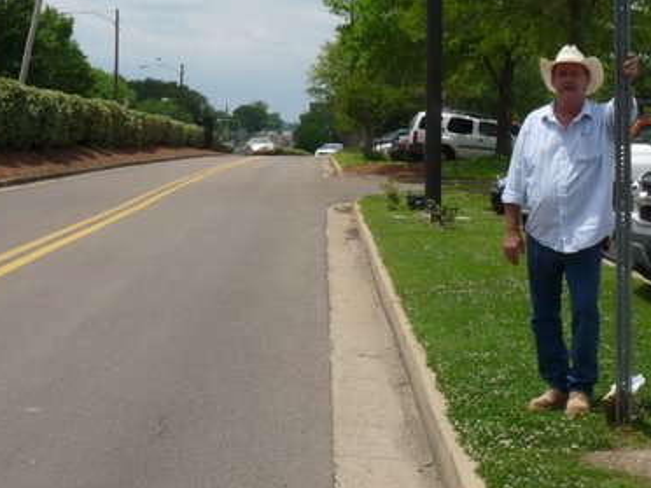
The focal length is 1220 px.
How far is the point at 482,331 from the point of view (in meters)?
8.89

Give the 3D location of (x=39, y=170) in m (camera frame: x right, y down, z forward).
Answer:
(-6.97, -1.81, 30.07)

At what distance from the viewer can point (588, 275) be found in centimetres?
629

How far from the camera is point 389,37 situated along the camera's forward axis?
35.7 metres

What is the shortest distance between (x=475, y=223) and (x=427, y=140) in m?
1.90

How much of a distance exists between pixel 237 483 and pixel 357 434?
3.77 feet

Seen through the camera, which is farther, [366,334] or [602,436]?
[366,334]

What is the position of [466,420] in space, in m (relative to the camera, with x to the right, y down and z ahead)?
(0.73, 0.91, 6.30)

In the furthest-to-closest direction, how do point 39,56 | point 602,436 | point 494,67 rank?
point 39,56, point 494,67, point 602,436

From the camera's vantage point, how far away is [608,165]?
6.28m

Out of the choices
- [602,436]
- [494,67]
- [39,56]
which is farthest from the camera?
[39,56]

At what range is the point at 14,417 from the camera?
6995 millimetres

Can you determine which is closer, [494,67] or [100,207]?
[100,207]

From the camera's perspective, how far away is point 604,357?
7.84 m

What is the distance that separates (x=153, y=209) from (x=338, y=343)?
11695mm

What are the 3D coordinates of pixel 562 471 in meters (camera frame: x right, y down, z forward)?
(1.05, 1.01, 5.40)

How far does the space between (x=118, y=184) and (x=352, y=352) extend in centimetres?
1902

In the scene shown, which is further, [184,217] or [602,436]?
[184,217]

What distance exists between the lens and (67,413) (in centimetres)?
708

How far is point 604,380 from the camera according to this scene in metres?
7.22

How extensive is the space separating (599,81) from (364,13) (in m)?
30.0

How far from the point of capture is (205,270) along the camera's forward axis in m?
13.2

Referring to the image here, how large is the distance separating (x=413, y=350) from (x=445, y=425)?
6.65ft
